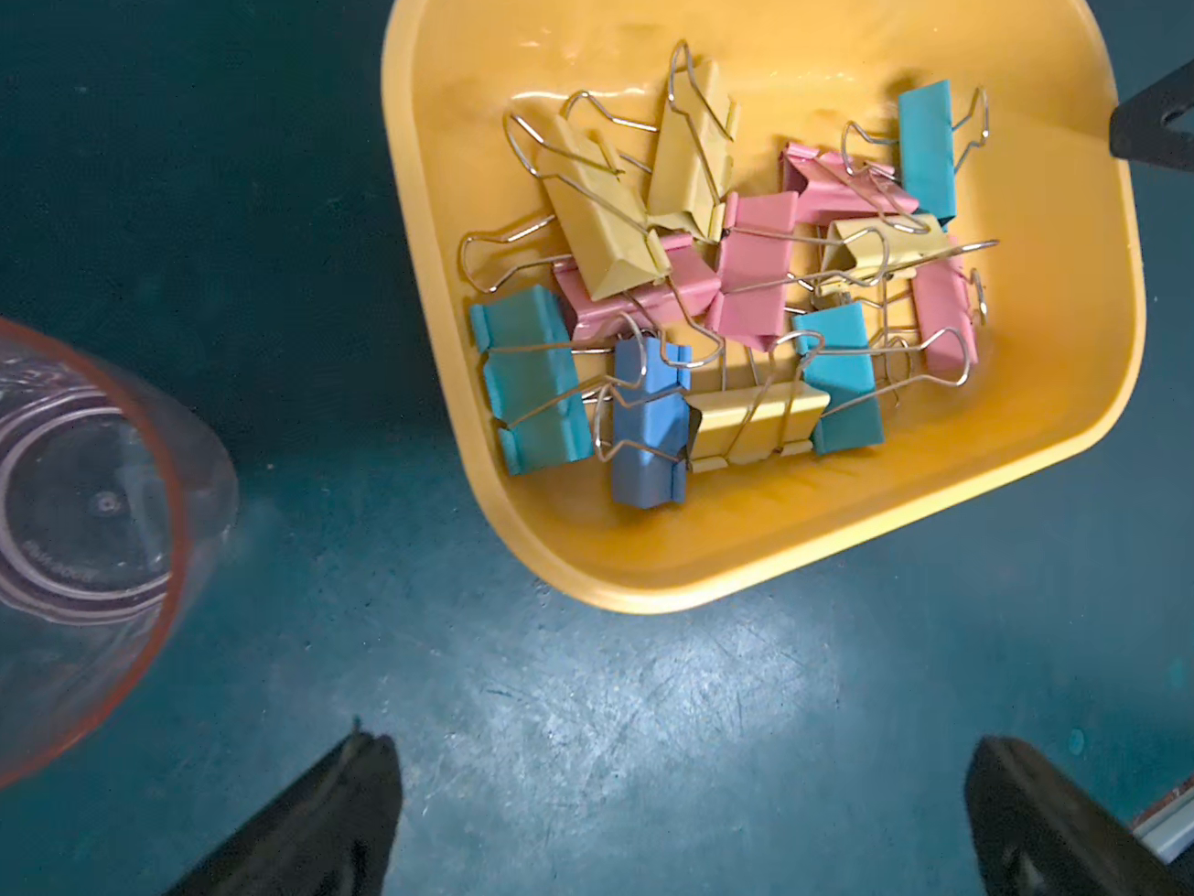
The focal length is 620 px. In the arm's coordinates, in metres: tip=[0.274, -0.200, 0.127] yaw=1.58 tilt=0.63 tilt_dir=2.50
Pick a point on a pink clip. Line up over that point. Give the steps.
Pink clip: at (745, 318)
Where the gripper would land: (539, 595)
Gap right in the image ≈ 0.069 m
Gap up in the image ≈ 0.087 m
Image right, in the arm's axes = (cos(yaw), sin(yaw)) = (cos(1.58), sin(1.58)) = (-0.009, 1.000)
Image up, in the arm's axes = (-sin(yaw), cos(yaw)) = (-1.000, -0.009)
Move = gap right × image right + gap up × image up = 0.069 × (-0.009, 1.000) + 0.087 × (-1.000, -0.009) = (-0.088, 0.068) m
Goal = tip + move = (0.274, -0.200) + (-0.088, 0.068) = (0.186, -0.132) m
Distance to move = √((-0.088)² + 0.068²) = 0.111 m
Already lined up (within 0.02 m)? 0.111 ≥ 0.02, so no
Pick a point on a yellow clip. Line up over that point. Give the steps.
Yellow clip: at (745, 425)
Where the gripper would land: (539, 595)
Gap right in the image ≈ 0.065 m
Gap up in the image ≈ 0.052 m
Image right, in the arm's axes = (cos(yaw), sin(yaw)) = (cos(1.58), sin(1.58)) = (-0.009, 1.000)
Image up, in the arm's axes = (-sin(yaw), cos(yaw)) = (-1.000, -0.009)
Move = gap right × image right + gap up × image up = 0.065 × (-0.009, 1.000) + 0.052 × (-1.000, -0.009) = (-0.053, 0.065) m
Goal = tip + move = (0.274, -0.200) + (-0.053, 0.065) = (0.221, -0.135) m
Distance to move = √((-0.053)² + 0.065²) = 0.084 m
Already lined up (within 0.02 m)? 0.084 ≥ 0.02, so no
